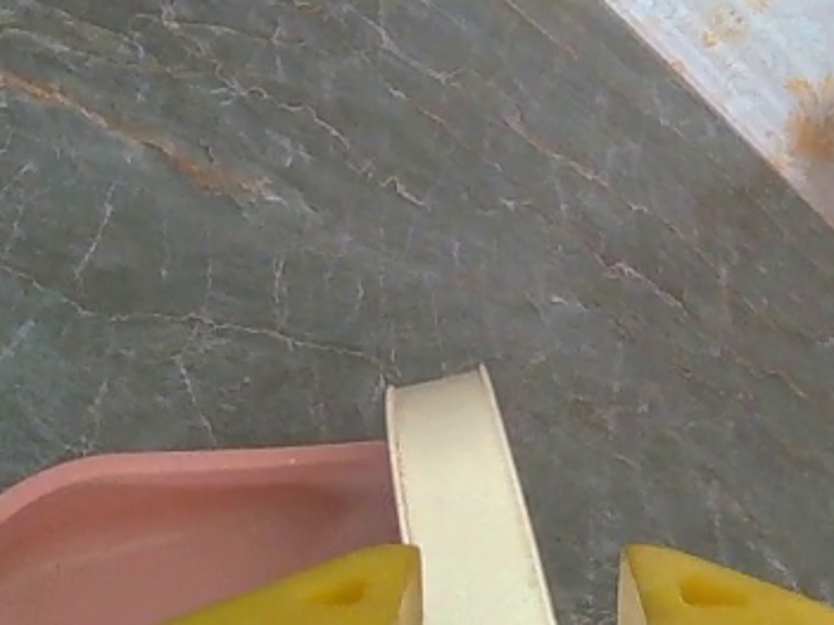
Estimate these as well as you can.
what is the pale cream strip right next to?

it's next to the right side of the pink tray-like object.

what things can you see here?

a pink tray-like object, a cream strip, yellow gripper fingers, a grey veined surface

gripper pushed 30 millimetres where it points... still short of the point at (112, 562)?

Yes.

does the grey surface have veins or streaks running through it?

yes, it does

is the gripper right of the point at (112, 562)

Yes.

